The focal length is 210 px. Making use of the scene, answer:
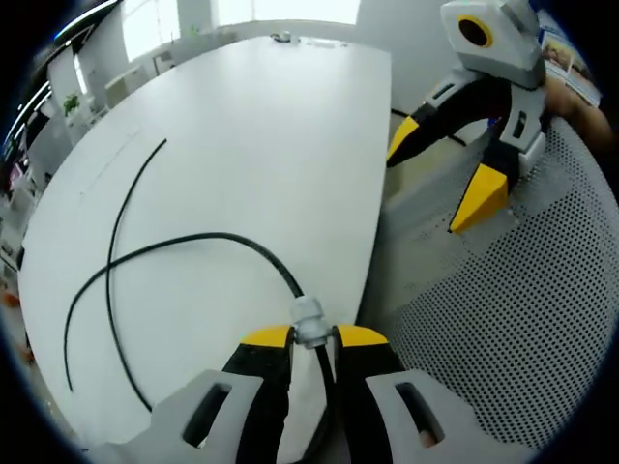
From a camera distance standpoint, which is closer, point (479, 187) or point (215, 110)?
point (479, 187)

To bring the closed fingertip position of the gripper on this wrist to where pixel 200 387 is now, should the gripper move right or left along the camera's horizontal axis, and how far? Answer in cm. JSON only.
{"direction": "left", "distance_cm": 3.9}

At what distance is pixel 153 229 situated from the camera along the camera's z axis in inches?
8.27

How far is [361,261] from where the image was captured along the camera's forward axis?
0.214m

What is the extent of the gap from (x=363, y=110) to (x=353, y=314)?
40.9cm

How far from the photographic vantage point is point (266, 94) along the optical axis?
1.294 ft

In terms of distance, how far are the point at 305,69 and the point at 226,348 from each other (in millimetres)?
758

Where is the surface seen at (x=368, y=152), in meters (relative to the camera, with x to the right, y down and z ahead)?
(0.090, -0.133, 0.305)

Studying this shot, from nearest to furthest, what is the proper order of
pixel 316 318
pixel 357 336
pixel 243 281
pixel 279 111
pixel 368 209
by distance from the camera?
1. pixel 357 336
2. pixel 316 318
3. pixel 243 281
4. pixel 368 209
5. pixel 279 111

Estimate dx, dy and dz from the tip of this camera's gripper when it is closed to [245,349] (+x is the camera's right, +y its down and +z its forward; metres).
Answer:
(-0.032, -0.010, -0.042)

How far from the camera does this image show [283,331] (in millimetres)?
97

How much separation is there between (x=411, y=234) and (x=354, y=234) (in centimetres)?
6.5

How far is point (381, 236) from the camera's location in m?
0.238

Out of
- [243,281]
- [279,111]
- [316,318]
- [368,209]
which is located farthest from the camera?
[279,111]

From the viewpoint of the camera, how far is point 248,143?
29.4 centimetres

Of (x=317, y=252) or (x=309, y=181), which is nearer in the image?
(x=317, y=252)

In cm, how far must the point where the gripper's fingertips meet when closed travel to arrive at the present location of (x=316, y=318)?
0.8

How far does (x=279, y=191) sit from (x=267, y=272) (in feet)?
0.339

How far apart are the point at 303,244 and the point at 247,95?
413 millimetres

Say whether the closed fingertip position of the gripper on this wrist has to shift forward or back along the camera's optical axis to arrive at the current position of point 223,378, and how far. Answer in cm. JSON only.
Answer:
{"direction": "back", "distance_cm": 6.4}

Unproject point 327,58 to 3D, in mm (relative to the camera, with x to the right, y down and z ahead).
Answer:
(65, -769, 646)

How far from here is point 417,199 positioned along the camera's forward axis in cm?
20.9

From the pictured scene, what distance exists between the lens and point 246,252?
20.9 centimetres

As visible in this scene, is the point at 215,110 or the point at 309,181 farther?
the point at 215,110

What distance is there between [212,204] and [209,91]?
17.08 inches

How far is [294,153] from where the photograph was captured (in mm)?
287

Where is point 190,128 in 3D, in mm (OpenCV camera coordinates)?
(-247, -214, 318)
